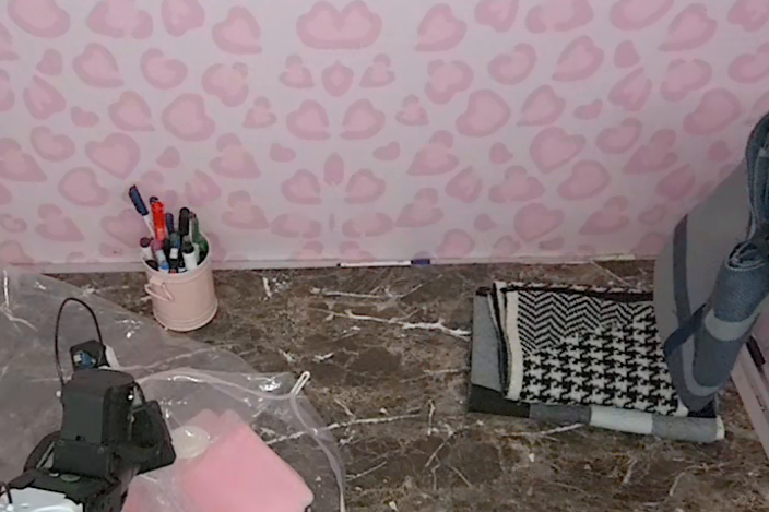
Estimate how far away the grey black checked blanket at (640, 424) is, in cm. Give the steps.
Endpoints: (556, 420), (724, 428)
Physical span ≈ 20.2 cm
Span in pixels = √((724 - 556)² + (428 - 420)²) = 168 px
Focal length ≈ 820 px
Distance from the camera = focal length · physical span / span in pixels = 820 · 20.2 / 168 = 98.6 cm
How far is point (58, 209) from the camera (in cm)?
119.5
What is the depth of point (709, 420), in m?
1.027
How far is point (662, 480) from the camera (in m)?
1.003
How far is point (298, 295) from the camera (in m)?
1.203
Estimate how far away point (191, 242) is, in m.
1.080
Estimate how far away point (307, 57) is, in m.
1.021
